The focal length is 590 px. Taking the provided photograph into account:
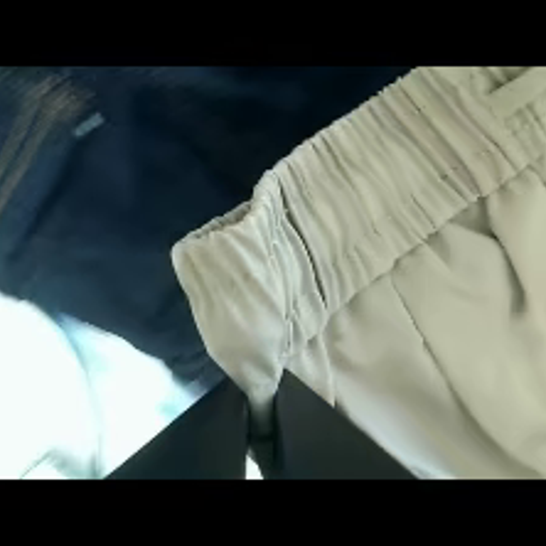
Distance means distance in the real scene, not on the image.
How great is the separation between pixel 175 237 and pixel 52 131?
6.1cm

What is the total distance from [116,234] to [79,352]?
0.072 metres

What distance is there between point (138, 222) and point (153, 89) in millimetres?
52

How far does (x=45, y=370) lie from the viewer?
28.0 cm

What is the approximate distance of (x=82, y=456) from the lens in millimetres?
293

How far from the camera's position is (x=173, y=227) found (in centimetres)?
24.1

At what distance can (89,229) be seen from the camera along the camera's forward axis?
22.8cm

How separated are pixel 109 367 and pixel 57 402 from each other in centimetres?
3.3

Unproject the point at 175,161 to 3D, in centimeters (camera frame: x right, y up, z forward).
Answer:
(-4.0, 4.6, 24.0)

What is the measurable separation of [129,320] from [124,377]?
0.054 meters

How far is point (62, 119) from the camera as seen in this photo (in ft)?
0.726

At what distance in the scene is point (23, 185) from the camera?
21.8 centimetres

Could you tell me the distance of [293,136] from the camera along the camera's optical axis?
9.86 inches

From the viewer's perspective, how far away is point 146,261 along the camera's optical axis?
0.236m

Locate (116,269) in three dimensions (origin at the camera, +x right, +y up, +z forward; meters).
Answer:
(-0.062, 0.001, 0.233)

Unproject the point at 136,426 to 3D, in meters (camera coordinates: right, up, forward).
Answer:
(-0.068, -0.076, 0.290)

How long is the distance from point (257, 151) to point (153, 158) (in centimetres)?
4.3

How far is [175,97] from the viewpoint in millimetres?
232
